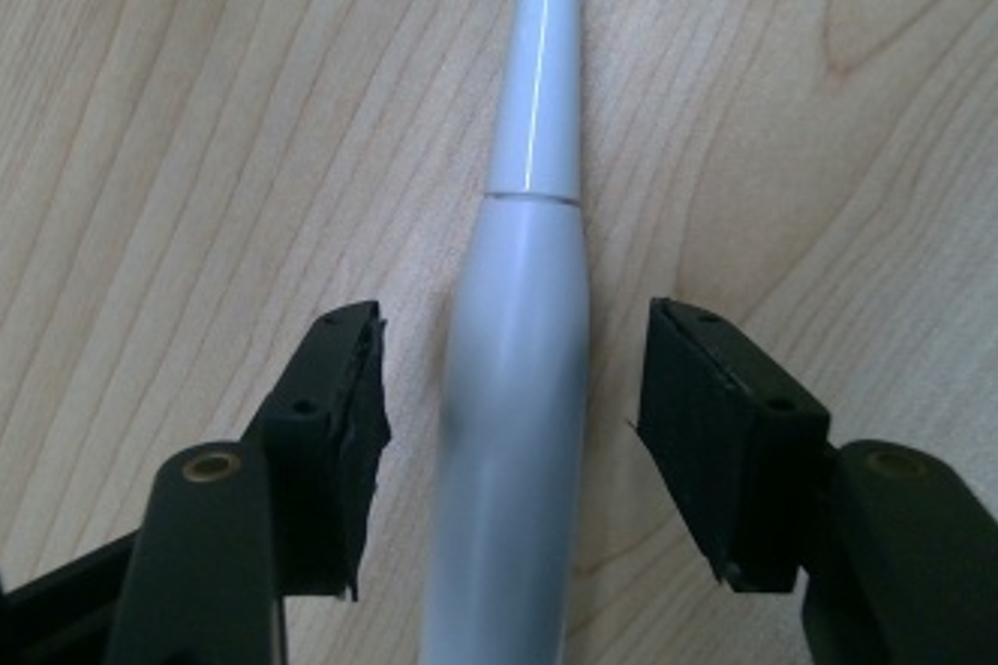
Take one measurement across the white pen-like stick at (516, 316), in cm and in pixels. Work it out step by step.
True size ≈ 2.0 cm
Edges: (452, 311), (587, 323)
Size in pixels = √((587 − 452)² + (323 − 311)²) = 136 px
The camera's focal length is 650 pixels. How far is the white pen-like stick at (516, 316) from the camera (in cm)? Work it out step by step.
Depth = focal length × true size ÷ size in pixels = 650 × 2.0 ÷ 136 = 9.6 cm
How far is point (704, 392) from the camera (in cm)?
7.7
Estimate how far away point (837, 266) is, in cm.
10.8
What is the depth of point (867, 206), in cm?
10.7
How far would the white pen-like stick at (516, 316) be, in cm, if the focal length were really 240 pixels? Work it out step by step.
Depth = focal length × true size ÷ size in pixels = 240 × 2.0 ÷ 136 = 3.5 cm
